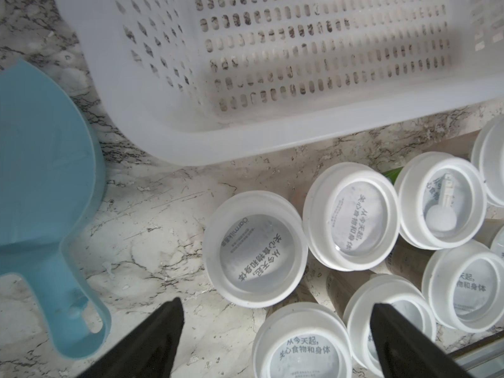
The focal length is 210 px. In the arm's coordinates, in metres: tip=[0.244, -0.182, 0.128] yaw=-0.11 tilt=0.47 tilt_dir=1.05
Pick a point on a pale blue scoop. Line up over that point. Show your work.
Pale blue scoop: at (30, 164)
Where the gripper would land: (261, 269)
Error right in the picture ≈ -0.177 m
Error up in the picture ≈ 0.070 m
Picture right, in the arm's axes = (cos(yaw), sin(yaw)) = (cos(-0.11), sin(-0.11)) = (0.994, -0.110)
Picture up, in the arm's axes = (-sin(yaw), cos(yaw)) = (0.110, 0.994)
Move = error right × picture right + error up × picture up = -0.177 × (0.994, -0.110) + 0.070 × (0.110, 0.994) = (-0.168, 0.089) m
Goal = tip + move = (0.244, -0.182) + (-0.168, 0.089) = (0.076, -0.093) m
Distance to move = √((-0.168)² + 0.089²) = 0.190 m
Lined up already (within 0.02 m)? 0.190 ≥ 0.02, so no
